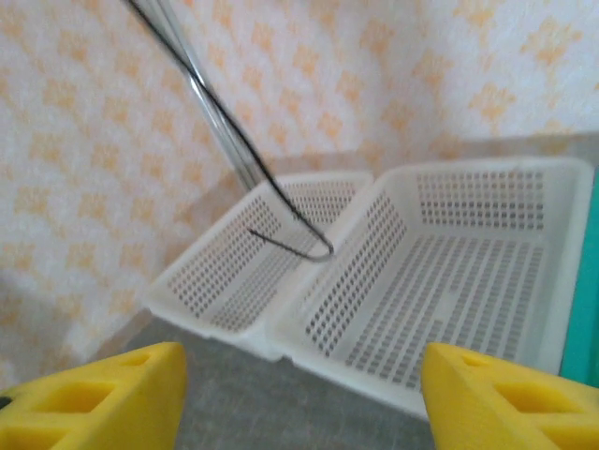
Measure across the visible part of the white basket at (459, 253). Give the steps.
Real span ≈ 25.5 cm
Opposite edges: (335, 259), (571, 301)
Span in pixels = sqrt((571 - 335)^2 + (301 - 259)^2) = 240 px
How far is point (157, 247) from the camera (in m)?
0.779
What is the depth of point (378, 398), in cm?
28.6
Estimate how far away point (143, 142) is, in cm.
74.2
